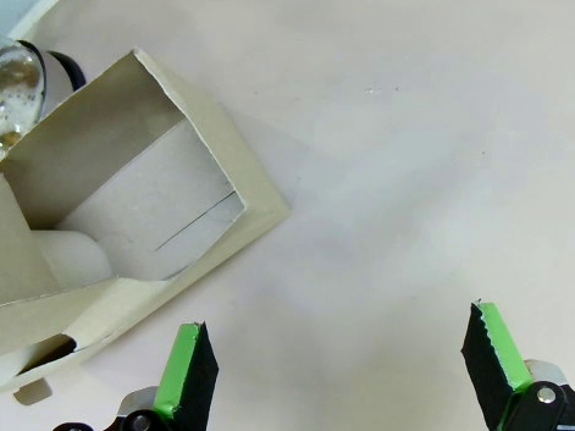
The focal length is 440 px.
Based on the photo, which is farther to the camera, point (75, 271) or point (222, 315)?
point (222, 315)

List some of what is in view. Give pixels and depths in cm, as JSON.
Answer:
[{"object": "carrier", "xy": [131, 209], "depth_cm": 26.6}]

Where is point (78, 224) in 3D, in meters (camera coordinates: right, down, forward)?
(-0.139, 0.006, 0.274)

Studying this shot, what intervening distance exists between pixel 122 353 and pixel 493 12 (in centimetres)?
31.3

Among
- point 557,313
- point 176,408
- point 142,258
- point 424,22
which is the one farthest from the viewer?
point 142,258

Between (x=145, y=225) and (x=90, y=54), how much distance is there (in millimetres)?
132

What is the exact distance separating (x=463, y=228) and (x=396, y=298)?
0.052 meters

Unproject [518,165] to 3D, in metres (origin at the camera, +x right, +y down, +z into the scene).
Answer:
(0.127, -0.028, 0.220)

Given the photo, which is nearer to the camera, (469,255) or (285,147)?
(469,255)

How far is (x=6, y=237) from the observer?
0.515 ft

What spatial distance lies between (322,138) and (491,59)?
0.110 metres

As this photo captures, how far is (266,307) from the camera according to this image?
24.5 cm

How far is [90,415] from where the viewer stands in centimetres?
26.6

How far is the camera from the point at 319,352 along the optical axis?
0.238 meters

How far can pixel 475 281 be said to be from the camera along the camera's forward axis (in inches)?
8.75

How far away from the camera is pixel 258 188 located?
20.7cm

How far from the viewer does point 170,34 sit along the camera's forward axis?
10.52 inches

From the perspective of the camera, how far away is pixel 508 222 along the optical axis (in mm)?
220
